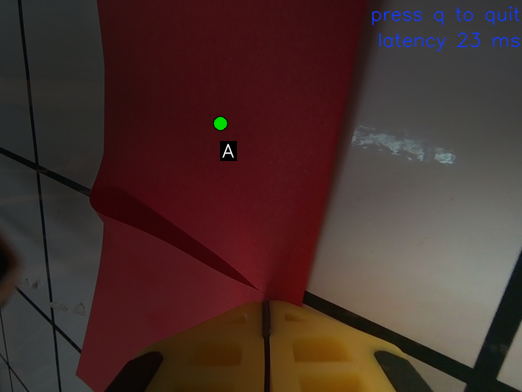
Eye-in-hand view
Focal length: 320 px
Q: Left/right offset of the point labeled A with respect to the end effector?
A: Close to 0.5 inches to the left.
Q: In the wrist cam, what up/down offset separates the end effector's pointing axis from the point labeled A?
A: Offset is 2.0 inches up.
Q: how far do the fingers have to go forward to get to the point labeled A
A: 0.9 inches in the pointing direction.
